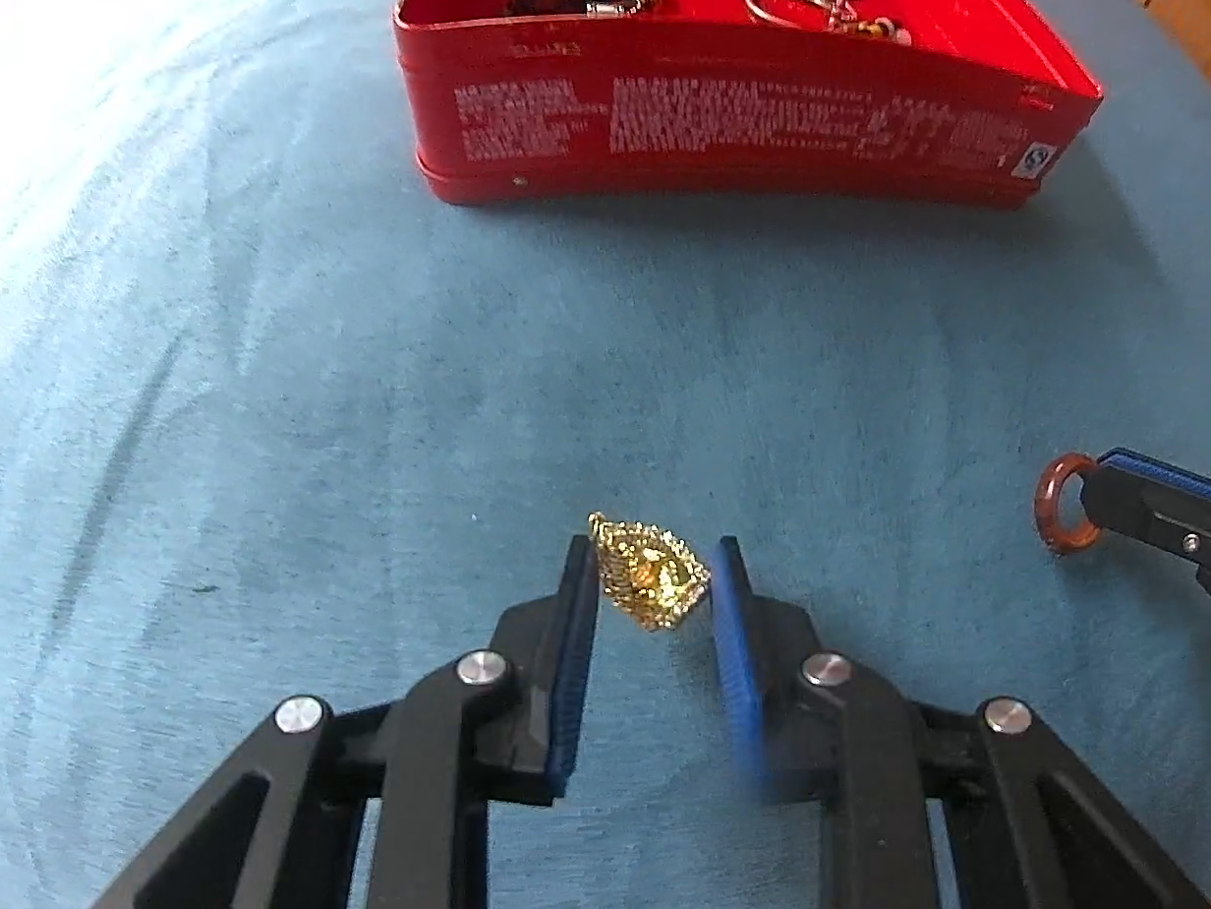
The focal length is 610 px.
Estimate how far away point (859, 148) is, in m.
0.183
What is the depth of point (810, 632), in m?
0.092
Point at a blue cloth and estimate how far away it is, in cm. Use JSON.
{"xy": [227, 419], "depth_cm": 14.7}
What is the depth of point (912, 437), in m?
0.171
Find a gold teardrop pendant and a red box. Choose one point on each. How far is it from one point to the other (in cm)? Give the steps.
Gold teardrop pendant: at (653, 575), depth ≈ 12.2 cm
Red box: at (686, 95), depth ≈ 15.7 cm
Difference across the image ≈ 12.5 cm
Depth difference = 15.7 - 12.2 = 3.5 cm
Distance = √(difference across the image² + depth difference²) = √(12.5² + 3.5²) = 13.0 cm
